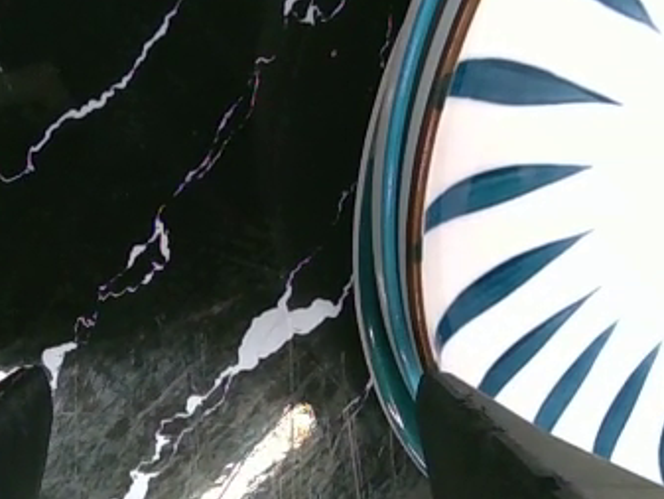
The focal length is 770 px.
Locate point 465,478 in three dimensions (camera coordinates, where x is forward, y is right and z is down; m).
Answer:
(0.122, 0.021, 0.036)

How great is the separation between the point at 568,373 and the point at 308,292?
0.065 meters

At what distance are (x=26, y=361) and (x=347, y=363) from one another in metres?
0.079

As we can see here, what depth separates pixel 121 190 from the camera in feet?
0.526

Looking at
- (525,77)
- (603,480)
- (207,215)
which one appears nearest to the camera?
(603,480)

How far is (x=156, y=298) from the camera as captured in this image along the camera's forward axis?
170mm

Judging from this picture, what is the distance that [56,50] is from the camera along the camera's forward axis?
147 millimetres

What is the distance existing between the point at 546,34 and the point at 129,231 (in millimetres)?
91

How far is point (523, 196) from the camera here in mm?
163

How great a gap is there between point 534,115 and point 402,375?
58mm

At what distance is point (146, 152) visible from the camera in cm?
16.0

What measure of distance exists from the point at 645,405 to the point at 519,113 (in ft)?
0.315

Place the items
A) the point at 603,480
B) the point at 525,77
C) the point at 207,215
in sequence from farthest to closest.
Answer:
the point at 207,215 → the point at 525,77 → the point at 603,480

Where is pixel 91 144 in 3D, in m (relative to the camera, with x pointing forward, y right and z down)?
(0.155, -0.050, -0.021)

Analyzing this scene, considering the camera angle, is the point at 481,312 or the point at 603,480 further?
the point at 481,312

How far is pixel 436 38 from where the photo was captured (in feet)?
0.433

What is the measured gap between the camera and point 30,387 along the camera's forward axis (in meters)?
0.130

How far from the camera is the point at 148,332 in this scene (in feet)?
0.563

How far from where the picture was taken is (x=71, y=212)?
0.515 feet

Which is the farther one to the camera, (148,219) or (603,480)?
(148,219)

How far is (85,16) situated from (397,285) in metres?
0.080

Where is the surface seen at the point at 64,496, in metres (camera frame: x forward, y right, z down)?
(0.173, -0.063, 0.058)

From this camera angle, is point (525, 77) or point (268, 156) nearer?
point (525, 77)
